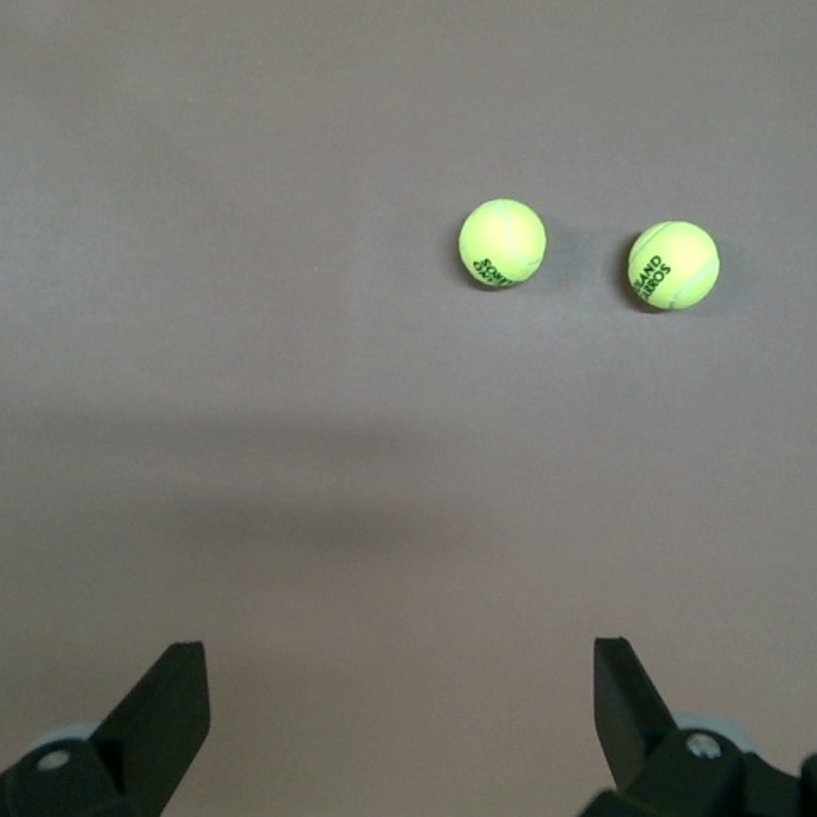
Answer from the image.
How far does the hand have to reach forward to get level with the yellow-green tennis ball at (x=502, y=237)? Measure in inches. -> Approx. 14 inches.
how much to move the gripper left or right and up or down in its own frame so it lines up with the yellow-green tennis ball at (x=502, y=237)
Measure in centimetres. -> Go 6 centimetres right and 15 centimetres up.
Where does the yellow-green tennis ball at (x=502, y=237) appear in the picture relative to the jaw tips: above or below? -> The yellow-green tennis ball at (x=502, y=237) appears above the jaw tips in the picture.
